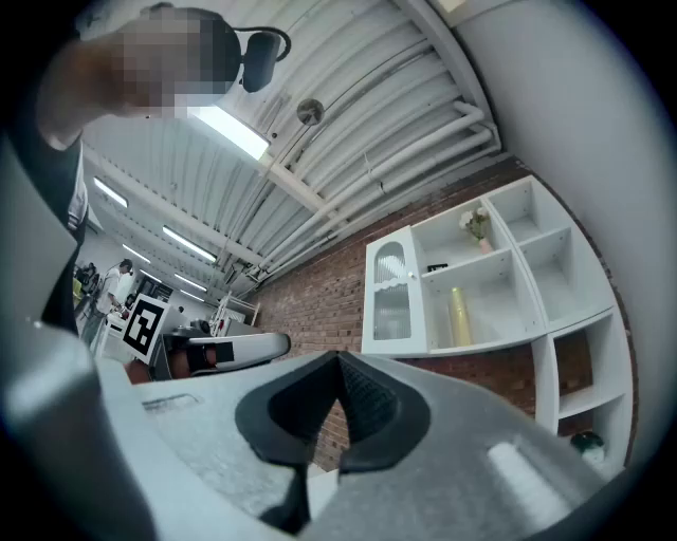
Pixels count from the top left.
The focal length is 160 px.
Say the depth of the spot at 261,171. 151.2 cm
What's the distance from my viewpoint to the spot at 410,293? 68.4 cm
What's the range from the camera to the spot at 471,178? 105.8 cm
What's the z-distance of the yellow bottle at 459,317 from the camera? 50.7 cm
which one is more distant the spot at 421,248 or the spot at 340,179 the spot at 340,179
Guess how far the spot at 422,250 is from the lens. 93.8 cm
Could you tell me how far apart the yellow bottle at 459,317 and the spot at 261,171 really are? 207.9 cm
